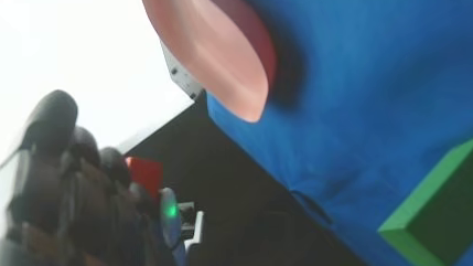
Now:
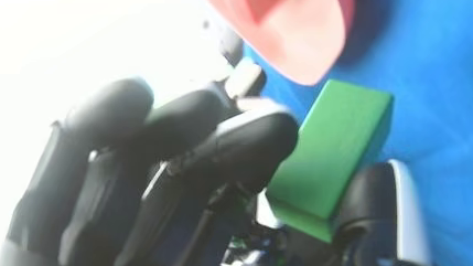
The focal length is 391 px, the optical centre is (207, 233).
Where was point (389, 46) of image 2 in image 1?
[308, 96]
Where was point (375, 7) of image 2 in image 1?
[293, 67]
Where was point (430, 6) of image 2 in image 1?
[326, 68]
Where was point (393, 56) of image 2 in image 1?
[312, 104]
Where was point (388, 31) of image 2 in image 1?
[305, 85]
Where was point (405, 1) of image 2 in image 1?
[311, 64]
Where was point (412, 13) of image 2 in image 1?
[317, 73]
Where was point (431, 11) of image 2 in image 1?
[328, 72]
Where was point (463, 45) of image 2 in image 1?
[353, 97]
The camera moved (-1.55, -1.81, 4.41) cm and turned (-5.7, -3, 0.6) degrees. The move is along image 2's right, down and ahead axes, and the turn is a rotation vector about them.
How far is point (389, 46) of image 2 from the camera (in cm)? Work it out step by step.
In image 1: (308, 96)
Lens distortion: too large to triangulate
Depth by eye ≈ 18.6 cm
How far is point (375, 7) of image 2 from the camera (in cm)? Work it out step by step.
In image 1: (293, 67)
Lens distortion: too large to triangulate
Depth by eye ≈ 17.2 cm
